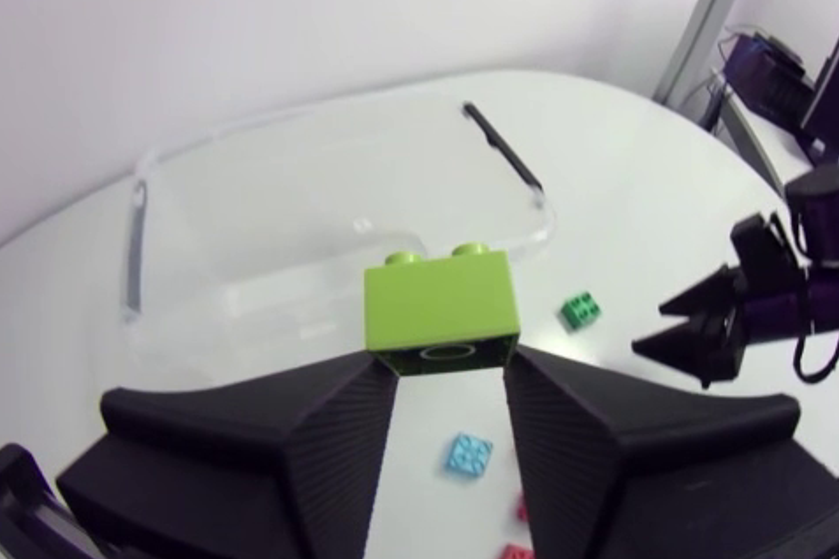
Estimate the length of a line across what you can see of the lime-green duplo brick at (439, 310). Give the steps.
True span ≈ 3.5 cm
Edge pixels: (365, 318), (514, 302)
Span in the image = √((514 - 365)² + (318 - 302)²) = 150 px
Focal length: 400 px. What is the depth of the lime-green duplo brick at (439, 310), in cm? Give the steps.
Distance from the camera = focal length × true span / span in the image = 400 × 3.5 / 150 = 9.3 cm
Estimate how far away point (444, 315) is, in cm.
9.1
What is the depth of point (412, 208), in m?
0.433
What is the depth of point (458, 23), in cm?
63.1
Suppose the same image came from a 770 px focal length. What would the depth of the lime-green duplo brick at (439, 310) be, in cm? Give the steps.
Distance from the camera = focal length × true span / span in the image = 770 × 3.5 / 150 = 18.0 cm
